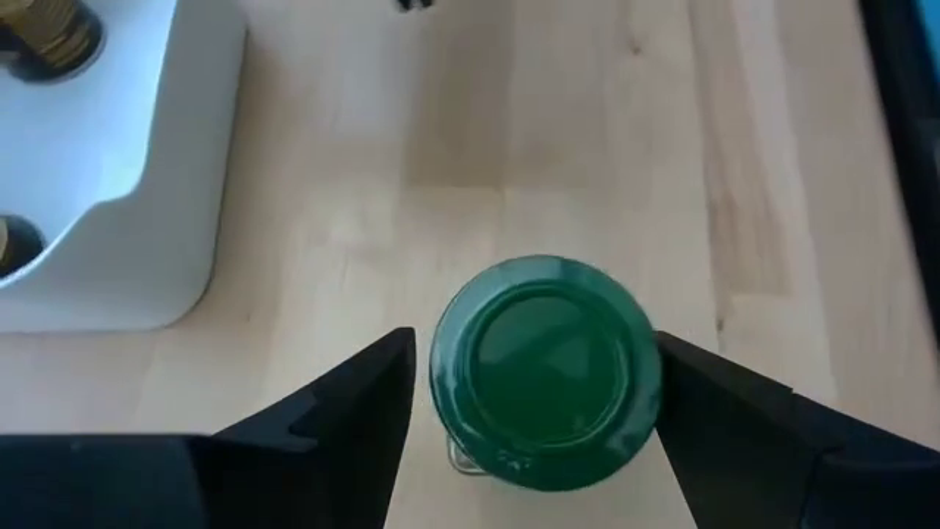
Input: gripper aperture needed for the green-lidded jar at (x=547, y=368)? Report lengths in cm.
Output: 4.1 cm
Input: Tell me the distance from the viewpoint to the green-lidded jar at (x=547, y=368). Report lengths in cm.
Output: 8.4 cm
